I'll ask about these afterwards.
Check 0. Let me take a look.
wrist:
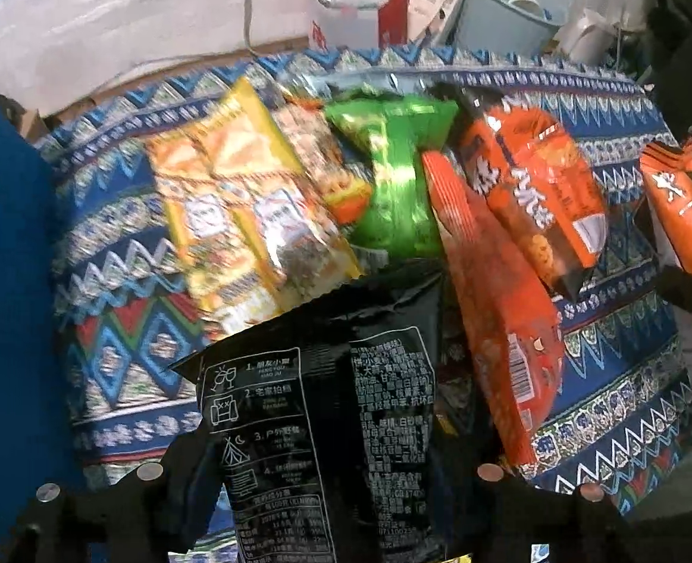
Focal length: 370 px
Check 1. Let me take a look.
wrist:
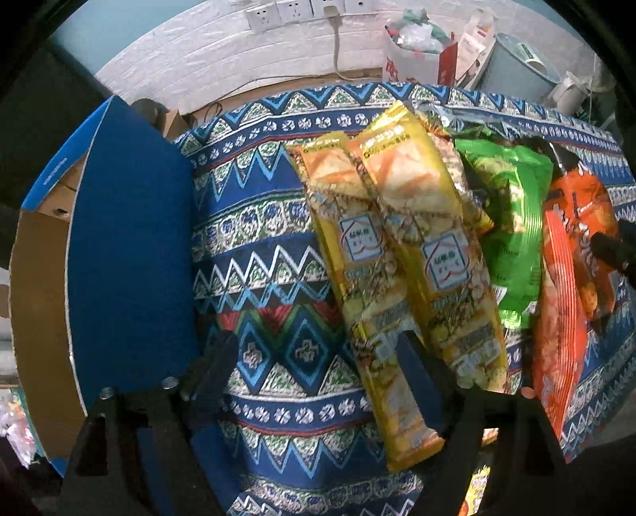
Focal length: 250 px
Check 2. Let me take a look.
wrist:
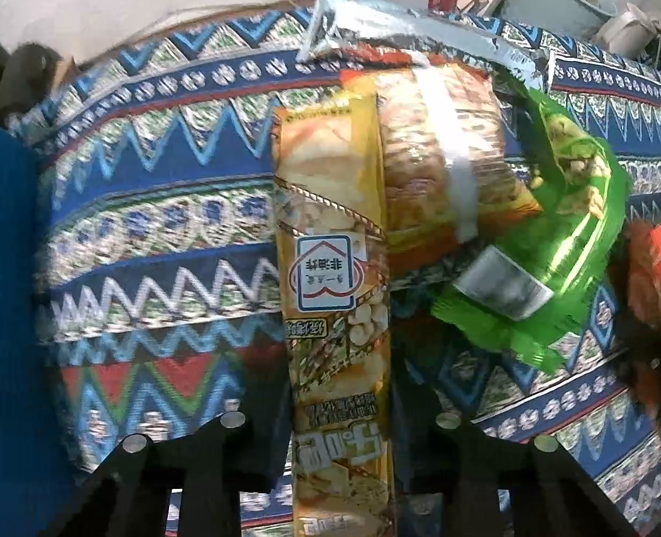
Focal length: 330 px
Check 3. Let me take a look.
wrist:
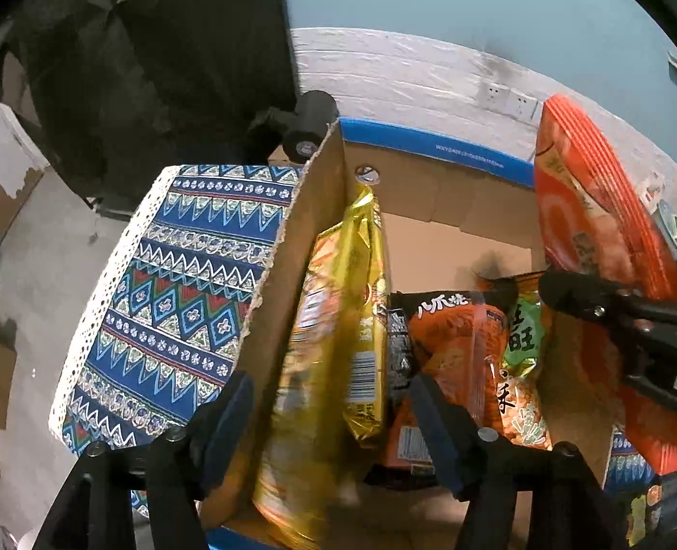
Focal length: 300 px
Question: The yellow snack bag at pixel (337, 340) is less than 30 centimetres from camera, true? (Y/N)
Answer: Y

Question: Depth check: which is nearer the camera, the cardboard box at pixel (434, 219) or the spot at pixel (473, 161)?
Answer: The spot at pixel (473, 161)

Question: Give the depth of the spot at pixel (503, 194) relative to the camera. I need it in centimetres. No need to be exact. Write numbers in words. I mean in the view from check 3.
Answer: Twenty-three centimetres

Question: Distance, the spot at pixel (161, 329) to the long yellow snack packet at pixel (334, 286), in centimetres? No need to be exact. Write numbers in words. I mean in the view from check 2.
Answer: Seven centimetres

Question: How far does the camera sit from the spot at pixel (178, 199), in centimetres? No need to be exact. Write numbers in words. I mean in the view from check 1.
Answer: Sixteen centimetres

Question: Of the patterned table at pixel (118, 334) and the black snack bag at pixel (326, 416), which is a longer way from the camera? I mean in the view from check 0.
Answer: The patterned table

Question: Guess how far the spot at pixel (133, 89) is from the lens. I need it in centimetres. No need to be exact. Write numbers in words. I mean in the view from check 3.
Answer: Thirty-one centimetres

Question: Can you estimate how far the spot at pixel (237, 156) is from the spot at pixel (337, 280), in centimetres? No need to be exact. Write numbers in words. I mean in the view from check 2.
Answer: Eight centimetres

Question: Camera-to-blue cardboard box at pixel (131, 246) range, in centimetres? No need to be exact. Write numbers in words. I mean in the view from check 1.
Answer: Eleven centimetres

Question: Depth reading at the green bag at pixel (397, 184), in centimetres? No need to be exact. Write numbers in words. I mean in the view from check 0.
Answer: Seventeen centimetres

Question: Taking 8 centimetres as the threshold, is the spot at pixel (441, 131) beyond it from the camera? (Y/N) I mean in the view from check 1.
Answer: Y

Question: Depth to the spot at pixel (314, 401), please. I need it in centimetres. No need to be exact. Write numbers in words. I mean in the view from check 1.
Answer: Thirteen centimetres

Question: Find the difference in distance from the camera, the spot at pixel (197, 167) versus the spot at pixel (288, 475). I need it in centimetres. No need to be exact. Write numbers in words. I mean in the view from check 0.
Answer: Nine centimetres

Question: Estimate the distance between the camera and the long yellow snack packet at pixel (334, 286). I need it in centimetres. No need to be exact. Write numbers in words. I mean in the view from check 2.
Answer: Nine centimetres

